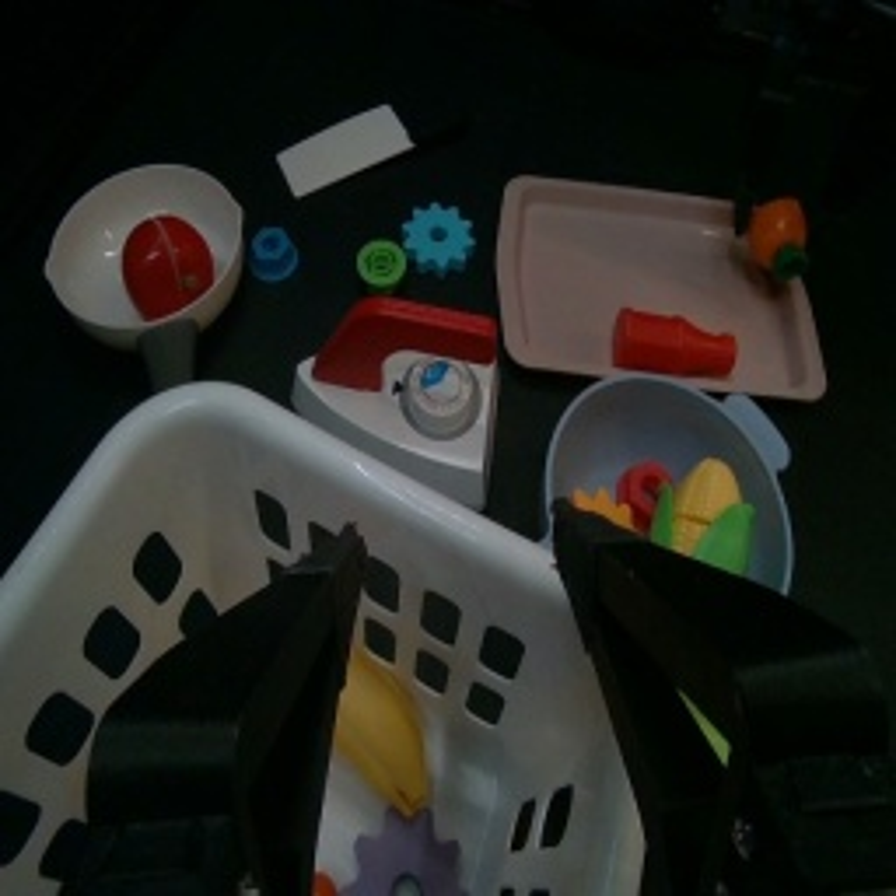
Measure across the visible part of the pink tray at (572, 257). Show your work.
Physical size ≈ 23.9 cm
Edges: (498, 268), (811, 306)
Apparent size = √((811 - 498)² + (306 - 268)²) = 315 px
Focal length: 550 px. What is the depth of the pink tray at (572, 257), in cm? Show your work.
Distance from the camera = focal length · physical size / apparent size = 550 · 23.9 / 315 = 41.7 cm
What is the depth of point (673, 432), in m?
0.328
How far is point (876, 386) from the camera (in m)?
0.395
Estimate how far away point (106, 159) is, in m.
0.463
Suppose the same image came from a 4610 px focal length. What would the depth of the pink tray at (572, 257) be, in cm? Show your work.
Distance from the camera = focal length · physical size / apparent size = 4610 · 23.9 / 315 = 349.8 cm
